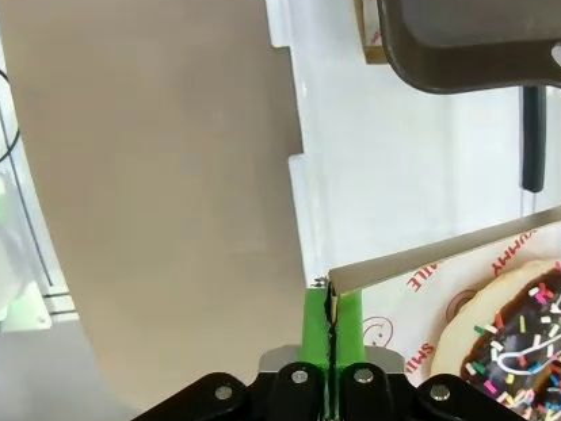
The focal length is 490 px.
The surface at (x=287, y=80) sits 43 centimetres from the camera.
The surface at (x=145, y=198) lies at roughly 46 centimetres from the camera.
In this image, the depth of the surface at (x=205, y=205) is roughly 47 centimetres.
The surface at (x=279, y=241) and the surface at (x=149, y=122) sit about 17 centimetres from each other.
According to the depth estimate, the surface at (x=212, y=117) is 44 centimetres from the camera.
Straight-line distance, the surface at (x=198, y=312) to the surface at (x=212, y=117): 21 centimetres.
